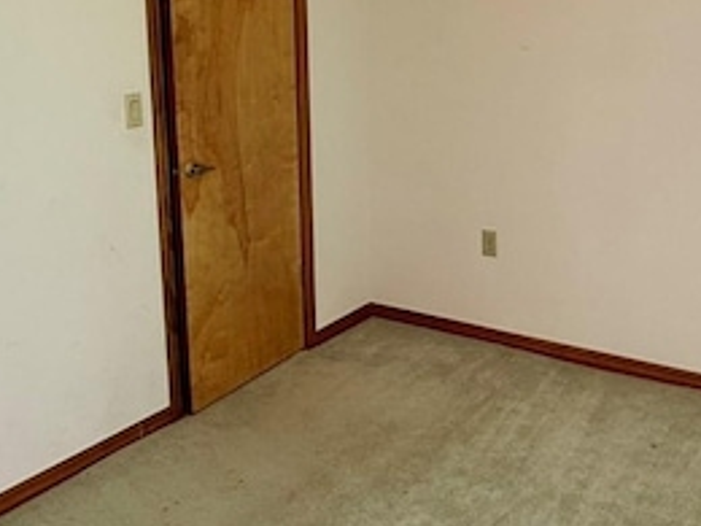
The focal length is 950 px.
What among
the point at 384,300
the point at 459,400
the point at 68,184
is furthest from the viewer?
the point at 384,300

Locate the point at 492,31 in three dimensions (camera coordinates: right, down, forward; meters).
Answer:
(0.56, -0.91, 3.60)

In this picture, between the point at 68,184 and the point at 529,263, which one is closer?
the point at 68,184

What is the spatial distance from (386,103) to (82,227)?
1.51m

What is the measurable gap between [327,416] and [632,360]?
3.91ft

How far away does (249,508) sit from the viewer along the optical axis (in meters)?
2.87

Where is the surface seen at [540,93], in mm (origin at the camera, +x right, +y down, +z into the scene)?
(733, -655, 3549)

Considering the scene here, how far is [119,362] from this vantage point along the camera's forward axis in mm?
3203

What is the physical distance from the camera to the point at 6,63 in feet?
8.73

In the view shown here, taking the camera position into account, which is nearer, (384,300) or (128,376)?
(128,376)

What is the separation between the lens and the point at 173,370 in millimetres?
3395

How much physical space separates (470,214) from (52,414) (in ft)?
5.79

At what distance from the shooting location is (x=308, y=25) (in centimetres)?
364

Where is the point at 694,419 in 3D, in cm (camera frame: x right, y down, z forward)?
(119, 53, 326)

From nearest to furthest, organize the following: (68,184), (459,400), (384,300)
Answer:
(68,184)
(459,400)
(384,300)

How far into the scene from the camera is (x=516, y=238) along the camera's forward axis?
379cm

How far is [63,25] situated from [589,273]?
209cm

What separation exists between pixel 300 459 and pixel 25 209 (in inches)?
44.9

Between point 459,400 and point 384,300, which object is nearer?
point 459,400

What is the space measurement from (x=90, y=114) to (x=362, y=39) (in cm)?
140

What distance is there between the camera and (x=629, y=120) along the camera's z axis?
3.36 metres

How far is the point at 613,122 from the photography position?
3402 mm

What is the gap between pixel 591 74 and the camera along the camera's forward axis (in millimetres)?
3398
